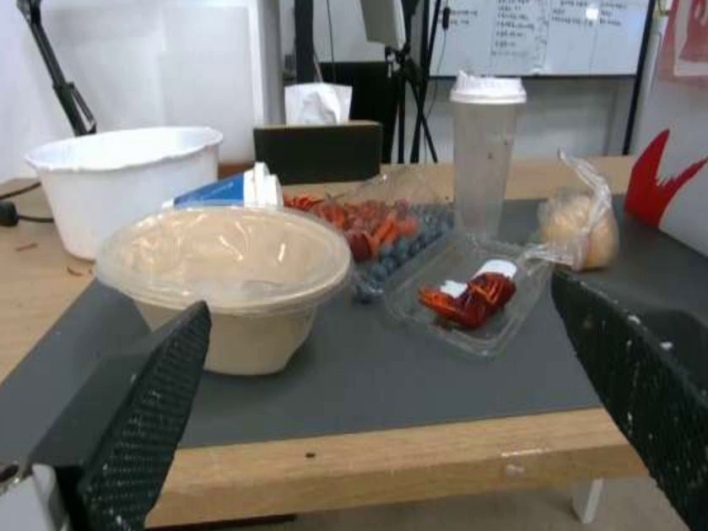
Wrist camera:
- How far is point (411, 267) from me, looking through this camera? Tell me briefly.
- In camera coordinates, point (411, 267) has a depth of 16.3 in.
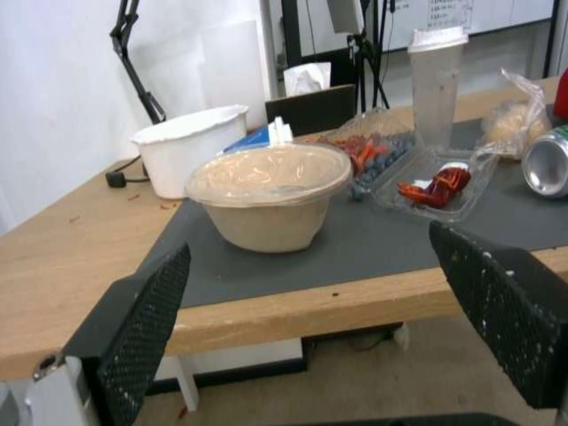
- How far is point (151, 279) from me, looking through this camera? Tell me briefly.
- In camera coordinates, point (151, 279) has a depth of 3.6 in.
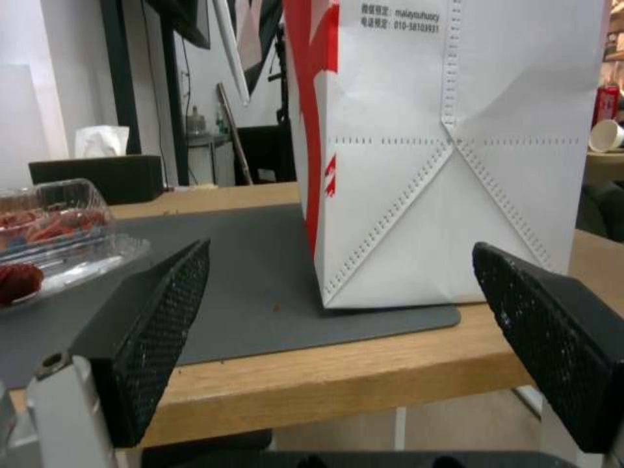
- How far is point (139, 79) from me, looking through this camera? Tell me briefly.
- In camera coordinates, point (139, 79) has a depth of 40.3 in.
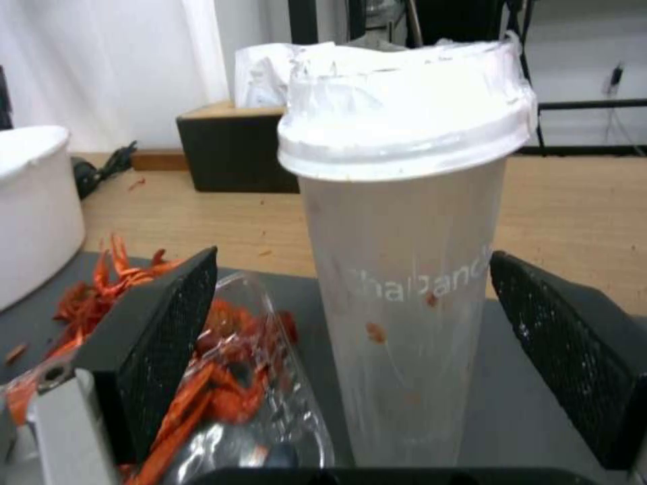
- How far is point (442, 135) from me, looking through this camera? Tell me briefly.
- In camera coordinates, point (442, 135) has a depth of 3.9 in.
